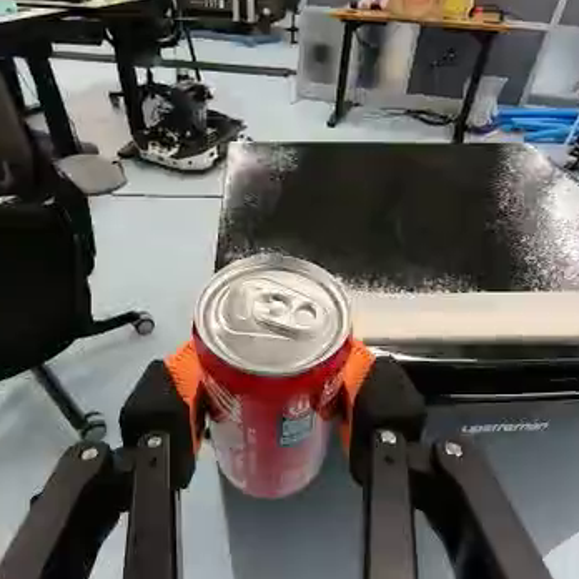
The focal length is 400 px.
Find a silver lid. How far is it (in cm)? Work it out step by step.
Pixel: (273, 311)
Endpoints: (195, 315), (348, 315)
Size in the image = 348 − 195 = 153 px
True size ≈ 5.5 cm
Distance from the camera = focal length × true size / size in the image = 400 × 5.5 / 153 = 14.4 cm
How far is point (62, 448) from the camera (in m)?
1.044
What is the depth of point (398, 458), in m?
0.120
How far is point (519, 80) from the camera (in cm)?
286.8
